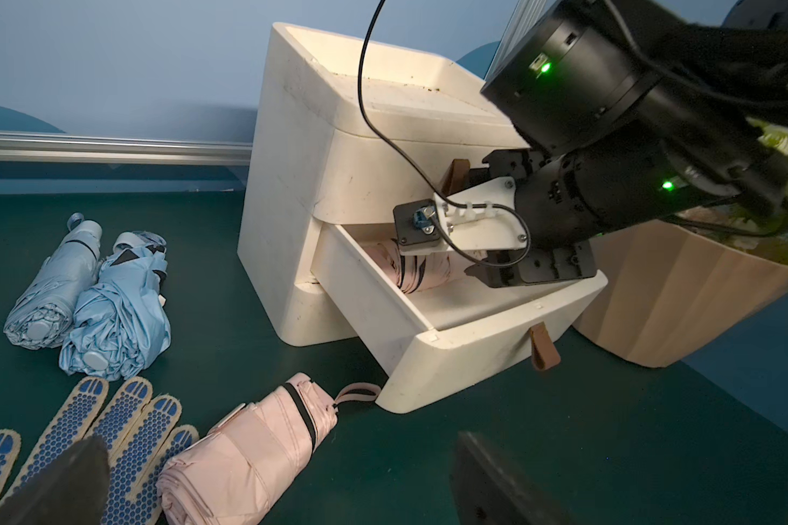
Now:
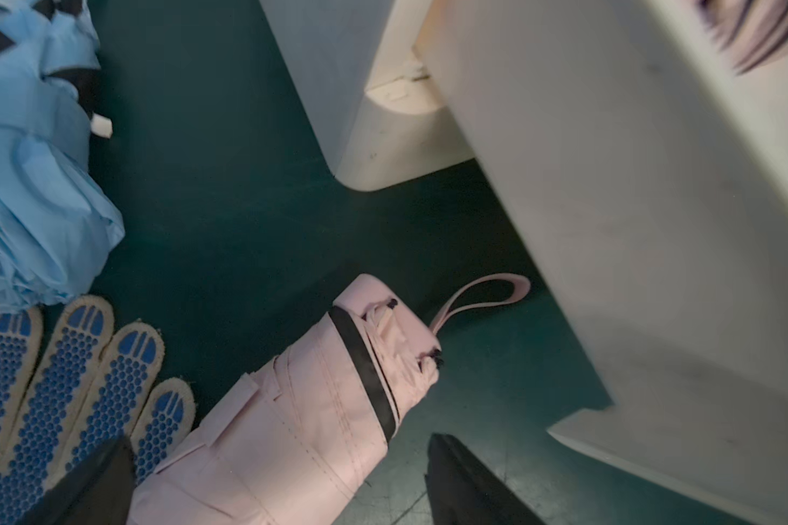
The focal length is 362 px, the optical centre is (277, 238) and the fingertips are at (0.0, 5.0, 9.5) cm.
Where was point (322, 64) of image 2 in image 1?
[275, 281]
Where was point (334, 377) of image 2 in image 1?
[284, 404]
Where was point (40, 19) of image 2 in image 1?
[149, 251]
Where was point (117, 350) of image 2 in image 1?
[152, 407]
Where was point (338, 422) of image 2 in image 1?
[286, 425]
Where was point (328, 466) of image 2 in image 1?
[283, 447]
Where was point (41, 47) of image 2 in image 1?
[150, 260]
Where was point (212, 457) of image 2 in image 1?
[222, 433]
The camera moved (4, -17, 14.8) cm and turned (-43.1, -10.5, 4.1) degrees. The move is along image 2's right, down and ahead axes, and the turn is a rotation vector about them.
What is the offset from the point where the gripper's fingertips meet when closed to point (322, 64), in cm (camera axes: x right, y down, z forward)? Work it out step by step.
Same point in image 1: (275, 281)
Lens distortion: small, but non-square pixels can throw off triangulation
Depth by eye ≈ 17.1 cm
Right of the camera ≈ 2.1 cm
Down from the camera ≈ -7.7 cm
Offset = (right, down, depth) − fingertips = (2.1, -7.7, 17.1) − (0.0, 5.0, 9.5) = (2.1, -12.7, 7.6) cm
Between the fingers? no
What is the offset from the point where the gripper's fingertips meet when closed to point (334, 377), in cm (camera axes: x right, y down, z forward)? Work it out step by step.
Same point in image 1: (284, 404)
Lens distortion: small
Corrected for the turn = (284, 404) rotated by (43.1, 10.5, -4.1) degrees = (355, 113)
Disparity in y = 113 − 377 = -264 px
Pixels from centre = 113 − 238 = -125 px
Depth = (focal length × move down − pixels from centre × move ahead) / disparity = (362 × (-17) − (-125) × 14.8) / (-264) = (-6154 − (-1850)) / (-264) = -4304 / (-264) = 16.3 cm
Right of the camera ≈ 2.6 cm
Down from the camera ≈ 5.8 cm
Offset = (right, down, depth) − fingertips = (2.6, 5.8, 16.3) − (0.0, 5.0, 9.5) = (2.6, 0.8, 6.8) cm
Between the fingers? no
